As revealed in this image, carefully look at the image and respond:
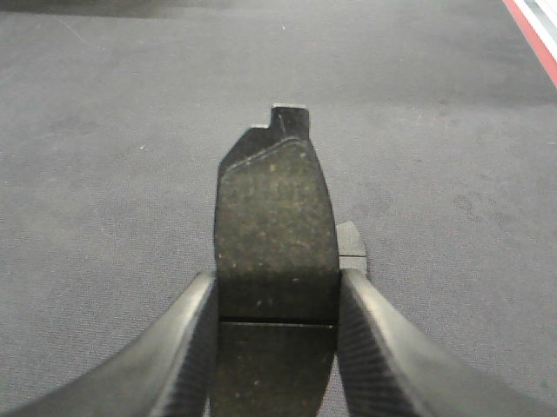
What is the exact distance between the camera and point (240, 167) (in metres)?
0.127

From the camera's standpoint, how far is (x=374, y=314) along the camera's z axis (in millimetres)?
94

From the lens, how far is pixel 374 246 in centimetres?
46.4

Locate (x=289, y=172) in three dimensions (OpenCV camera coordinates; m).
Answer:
(0.003, -0.007, 0.126)

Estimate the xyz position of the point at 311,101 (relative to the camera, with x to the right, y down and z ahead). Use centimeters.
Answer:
(5.0, -14.7, 67.3)

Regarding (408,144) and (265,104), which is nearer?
(408,144)

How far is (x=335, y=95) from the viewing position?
0.685 meters

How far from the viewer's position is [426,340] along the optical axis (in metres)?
0.086

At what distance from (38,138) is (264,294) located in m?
0.607

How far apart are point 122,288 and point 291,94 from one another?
40.4 centimetres

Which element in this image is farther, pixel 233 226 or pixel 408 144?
pixel 408 144

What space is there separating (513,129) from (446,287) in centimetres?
30.8

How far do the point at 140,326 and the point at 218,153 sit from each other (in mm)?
259

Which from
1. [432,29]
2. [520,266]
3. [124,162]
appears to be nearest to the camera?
[520,266]

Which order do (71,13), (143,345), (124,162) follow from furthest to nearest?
(71,13) > (124,162) > (143,345)

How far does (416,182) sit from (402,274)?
143 millimetres

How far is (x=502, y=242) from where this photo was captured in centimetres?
46.4

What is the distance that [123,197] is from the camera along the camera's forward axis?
526 mm

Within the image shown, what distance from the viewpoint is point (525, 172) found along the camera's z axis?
544 millimetres

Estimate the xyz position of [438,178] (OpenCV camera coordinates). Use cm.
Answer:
(19.9, -2.0, 54.0)

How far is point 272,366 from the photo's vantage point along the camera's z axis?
127 millimetres

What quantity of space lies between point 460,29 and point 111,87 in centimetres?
65.7

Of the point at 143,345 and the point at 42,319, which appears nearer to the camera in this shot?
the point at 143,345
